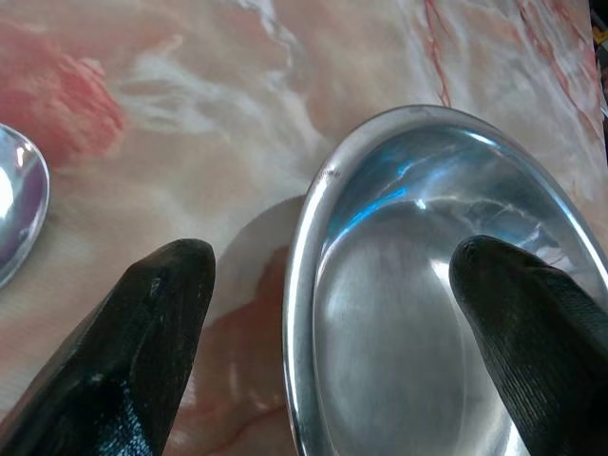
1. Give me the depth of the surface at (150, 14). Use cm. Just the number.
15.1
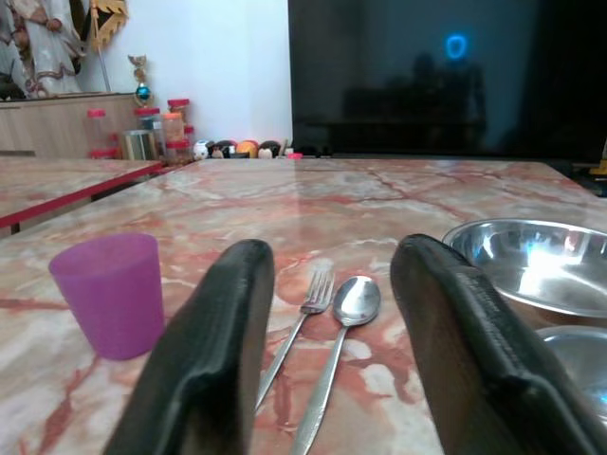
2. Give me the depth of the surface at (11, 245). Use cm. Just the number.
53.6
